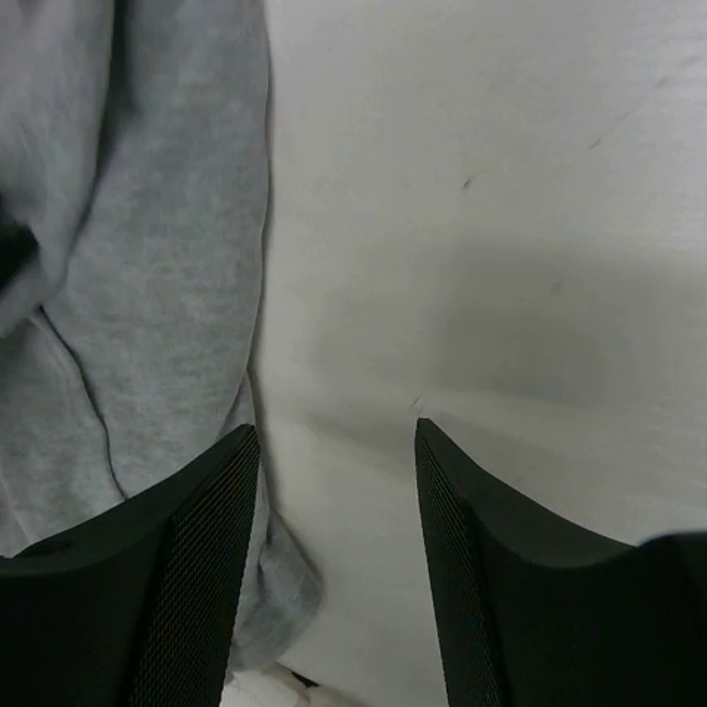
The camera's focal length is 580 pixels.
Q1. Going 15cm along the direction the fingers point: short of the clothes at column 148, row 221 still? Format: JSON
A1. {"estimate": false}

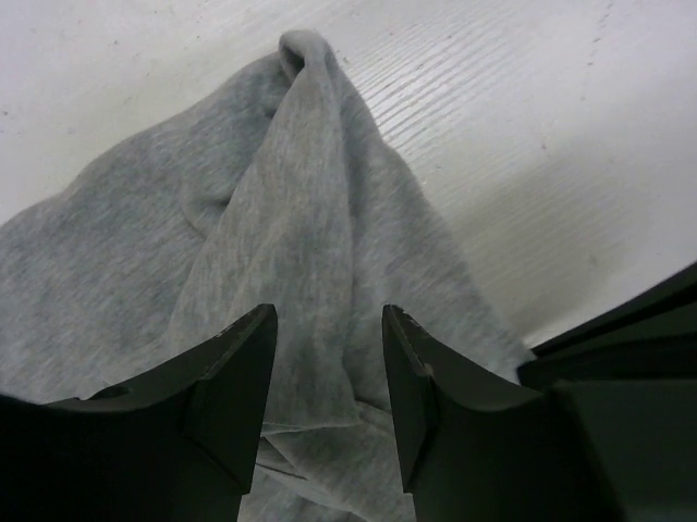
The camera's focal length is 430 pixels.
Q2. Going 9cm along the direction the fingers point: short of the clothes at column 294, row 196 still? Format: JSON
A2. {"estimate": false}

